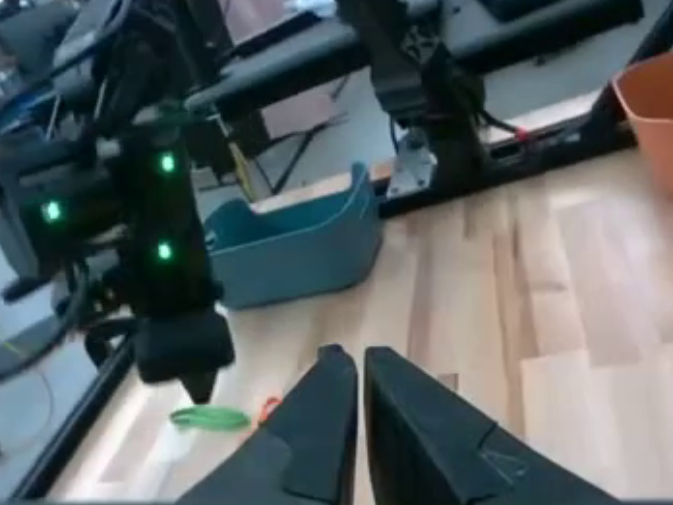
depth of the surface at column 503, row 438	7.2 centimetres
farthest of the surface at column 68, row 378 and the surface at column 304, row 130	the surface at column 304, row 130
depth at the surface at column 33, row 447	229.1 centimetres
